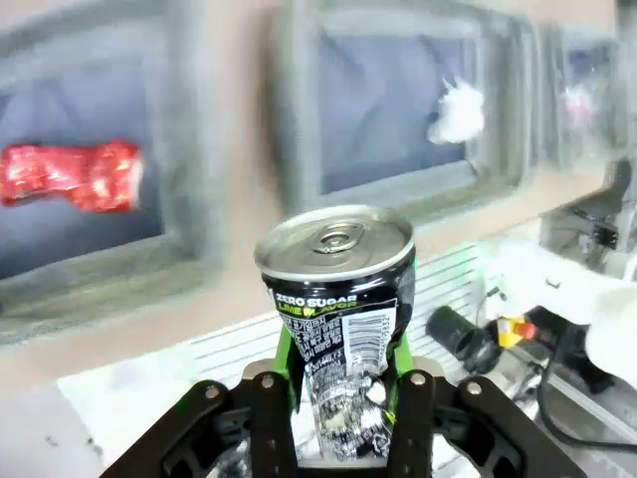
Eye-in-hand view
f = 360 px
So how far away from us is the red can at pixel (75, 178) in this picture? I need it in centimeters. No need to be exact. 22 centimeters
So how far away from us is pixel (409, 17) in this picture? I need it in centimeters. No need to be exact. 32 centimeters
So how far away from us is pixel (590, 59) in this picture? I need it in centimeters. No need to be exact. 47 centimeters
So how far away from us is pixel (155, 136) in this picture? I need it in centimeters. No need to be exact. 27 centimeters
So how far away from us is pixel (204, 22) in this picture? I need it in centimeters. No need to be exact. 26 centimeters
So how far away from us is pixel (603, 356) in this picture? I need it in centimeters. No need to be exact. 45 centimeters
